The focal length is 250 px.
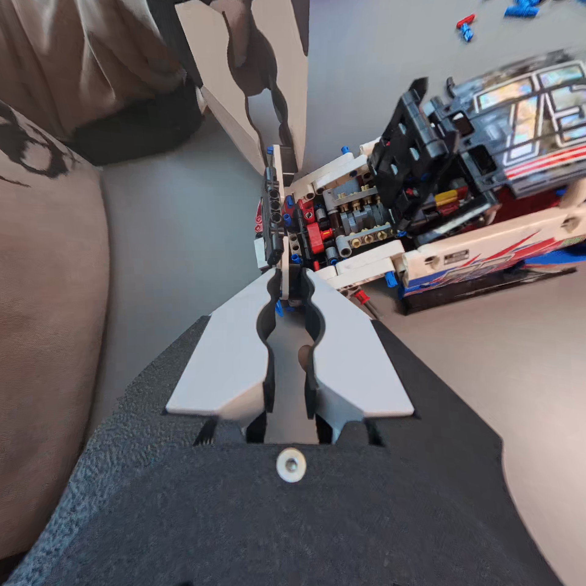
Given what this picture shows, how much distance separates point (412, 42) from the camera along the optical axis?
0.770 ft

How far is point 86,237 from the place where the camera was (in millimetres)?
228

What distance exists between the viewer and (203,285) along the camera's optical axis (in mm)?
218

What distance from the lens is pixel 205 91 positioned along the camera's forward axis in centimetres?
15.0

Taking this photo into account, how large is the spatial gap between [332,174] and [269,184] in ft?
0.150

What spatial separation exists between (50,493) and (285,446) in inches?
9.19

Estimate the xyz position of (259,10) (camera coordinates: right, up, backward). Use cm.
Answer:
(-2.0, 16.6, -14.5)

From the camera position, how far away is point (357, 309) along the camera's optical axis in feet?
0.327

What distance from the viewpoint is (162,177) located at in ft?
0.889

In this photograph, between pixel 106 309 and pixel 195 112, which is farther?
pixel 195 112

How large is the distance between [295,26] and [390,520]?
22.8 cm

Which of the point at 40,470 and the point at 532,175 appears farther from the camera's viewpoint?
the point at 40,470

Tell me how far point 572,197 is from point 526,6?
0.232 meters

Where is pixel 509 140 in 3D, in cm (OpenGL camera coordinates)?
(9.9, 7.0, -11.2)

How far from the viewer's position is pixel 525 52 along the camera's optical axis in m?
0.201

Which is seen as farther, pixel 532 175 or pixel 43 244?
pixel 43 244

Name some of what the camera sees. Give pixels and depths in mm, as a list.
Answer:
- panel (274, 215): 143 mm

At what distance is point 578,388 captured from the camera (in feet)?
0.439
